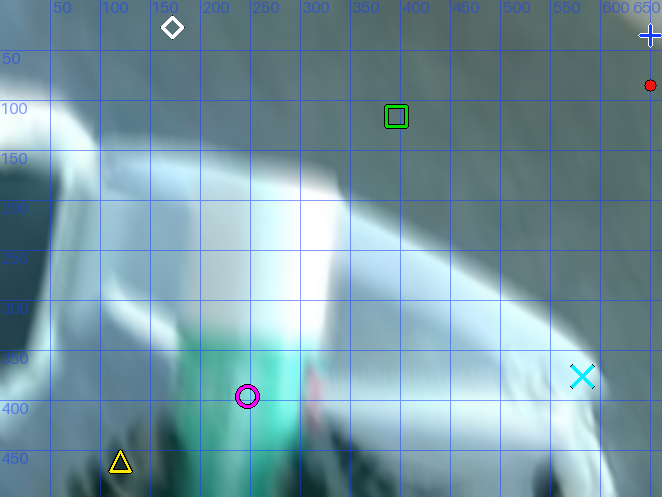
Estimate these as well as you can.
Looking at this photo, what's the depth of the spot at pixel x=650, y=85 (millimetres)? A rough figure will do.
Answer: 529 mm.
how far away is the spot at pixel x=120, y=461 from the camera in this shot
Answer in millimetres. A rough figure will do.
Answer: 118 mm.
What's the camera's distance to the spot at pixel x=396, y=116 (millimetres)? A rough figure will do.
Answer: 503 mm.
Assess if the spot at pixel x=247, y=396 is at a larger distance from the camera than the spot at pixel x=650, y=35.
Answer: No.
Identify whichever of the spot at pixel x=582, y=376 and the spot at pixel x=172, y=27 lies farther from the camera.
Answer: The spot at pixel x=172, y=27.
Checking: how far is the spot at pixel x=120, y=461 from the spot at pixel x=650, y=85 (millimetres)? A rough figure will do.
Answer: 476 mm.
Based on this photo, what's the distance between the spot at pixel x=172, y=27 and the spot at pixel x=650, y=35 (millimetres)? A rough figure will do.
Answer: 282 mm.
